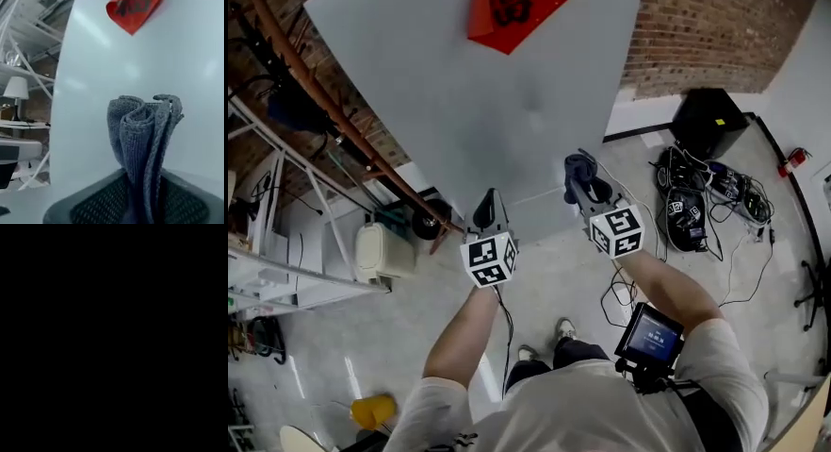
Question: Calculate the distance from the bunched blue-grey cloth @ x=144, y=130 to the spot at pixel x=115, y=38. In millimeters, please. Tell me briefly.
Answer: approx 300 mm

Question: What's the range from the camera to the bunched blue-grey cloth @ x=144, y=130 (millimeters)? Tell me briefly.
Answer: Estimated at 77 mm.

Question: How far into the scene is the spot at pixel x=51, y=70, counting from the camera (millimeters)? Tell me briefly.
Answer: Looks like 1576 mm.

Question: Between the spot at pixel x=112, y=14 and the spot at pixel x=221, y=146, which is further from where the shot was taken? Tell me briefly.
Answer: The spot at pixel x=112, y=14 sits farther back.

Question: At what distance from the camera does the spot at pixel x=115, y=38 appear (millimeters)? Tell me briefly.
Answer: Maybe 310 mm.

